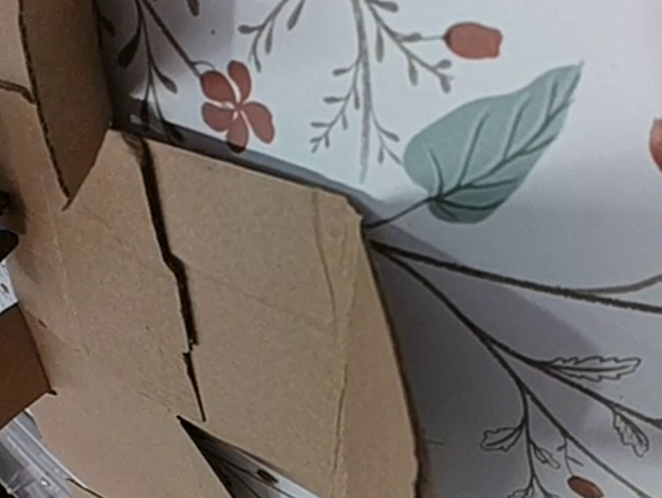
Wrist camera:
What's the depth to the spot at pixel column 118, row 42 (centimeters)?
approx. 11.4 cm

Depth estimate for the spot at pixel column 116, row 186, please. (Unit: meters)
approx. 0.132 m

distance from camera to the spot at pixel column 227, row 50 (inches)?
approx. 3.8 in

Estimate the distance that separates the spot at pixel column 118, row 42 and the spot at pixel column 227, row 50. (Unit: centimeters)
approx. 3.5 cm

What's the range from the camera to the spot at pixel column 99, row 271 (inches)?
approx. 6.2 in

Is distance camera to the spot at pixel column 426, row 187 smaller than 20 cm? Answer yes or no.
yes

